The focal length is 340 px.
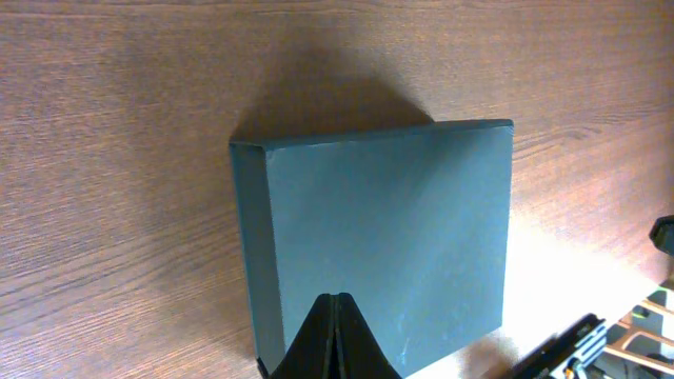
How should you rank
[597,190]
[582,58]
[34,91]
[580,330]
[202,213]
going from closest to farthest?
[34,91] → [202,213] → [582,58] → [597,190] → [580,330]

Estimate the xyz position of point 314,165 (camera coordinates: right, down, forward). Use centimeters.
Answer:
(-1.3, -1.3, 18.6)

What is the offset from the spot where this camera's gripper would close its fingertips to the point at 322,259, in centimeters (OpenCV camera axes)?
(-0.8, 0.6, 10.2)

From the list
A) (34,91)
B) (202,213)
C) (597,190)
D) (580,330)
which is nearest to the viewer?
(34,91)

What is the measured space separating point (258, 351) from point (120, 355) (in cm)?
9.7

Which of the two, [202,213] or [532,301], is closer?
[202,213]

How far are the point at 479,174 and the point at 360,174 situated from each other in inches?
4.17

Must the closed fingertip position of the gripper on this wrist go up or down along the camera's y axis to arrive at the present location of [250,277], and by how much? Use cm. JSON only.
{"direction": "down", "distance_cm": 3.2}

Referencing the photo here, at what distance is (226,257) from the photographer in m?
0.257

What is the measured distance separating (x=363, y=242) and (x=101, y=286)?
0.563 feet

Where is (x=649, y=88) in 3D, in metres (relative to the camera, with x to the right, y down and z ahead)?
(0.511, -0.166, 0.555)

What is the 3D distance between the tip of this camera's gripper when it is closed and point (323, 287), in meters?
0.109

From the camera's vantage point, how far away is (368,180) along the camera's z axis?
0.671ft

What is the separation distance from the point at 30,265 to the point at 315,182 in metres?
0.176

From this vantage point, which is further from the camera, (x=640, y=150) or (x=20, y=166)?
(x=640, y=150)

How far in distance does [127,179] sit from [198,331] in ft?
0.401

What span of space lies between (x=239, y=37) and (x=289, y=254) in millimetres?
155

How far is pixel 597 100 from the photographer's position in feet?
1.583

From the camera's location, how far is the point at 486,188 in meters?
0.260

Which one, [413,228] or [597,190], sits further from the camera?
[597,190]

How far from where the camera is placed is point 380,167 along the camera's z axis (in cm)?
20.8

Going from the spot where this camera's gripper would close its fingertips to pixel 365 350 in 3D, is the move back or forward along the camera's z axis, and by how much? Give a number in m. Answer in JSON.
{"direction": "back", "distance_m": 0.033}

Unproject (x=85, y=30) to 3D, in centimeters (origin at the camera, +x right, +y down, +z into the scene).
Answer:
(-14.5, -9.2, 19.5)

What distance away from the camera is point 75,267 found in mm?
210

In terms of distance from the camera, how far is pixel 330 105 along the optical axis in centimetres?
27.8

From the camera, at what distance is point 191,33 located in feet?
0.725

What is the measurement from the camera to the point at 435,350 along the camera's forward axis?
26.0 centimetres
